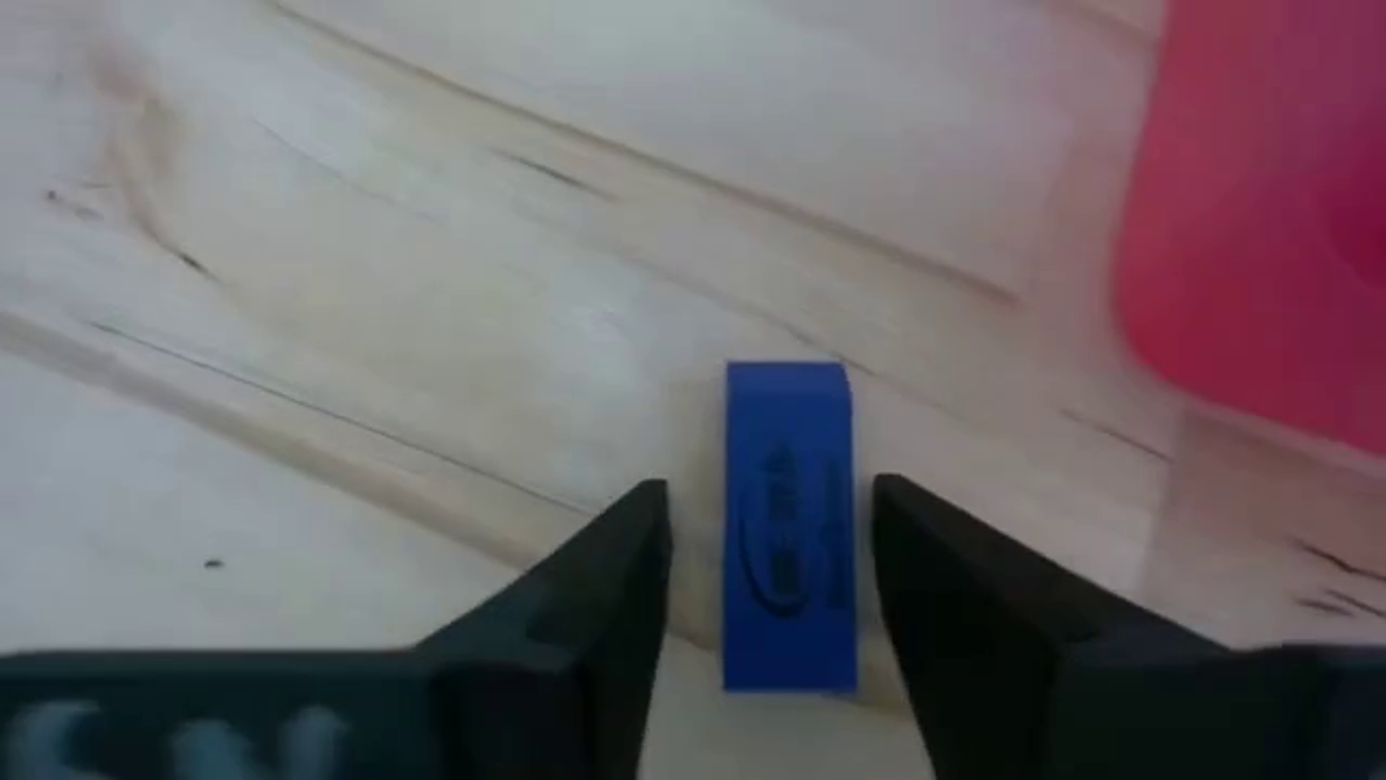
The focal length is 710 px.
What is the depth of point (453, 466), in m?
0.112
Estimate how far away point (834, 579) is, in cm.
10.3
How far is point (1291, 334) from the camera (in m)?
0.097
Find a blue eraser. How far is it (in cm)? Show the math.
Location: (791, 560)
Edge pixels: (790, 362), (790, 690)
Size in the image = 690 − 362 = 328 px
Real size ≈ 4.8 cm
Distance from the camera = focal length × real size ÷ size in the image = 710 × 4.8 ÷ 328 = 10.4 cm
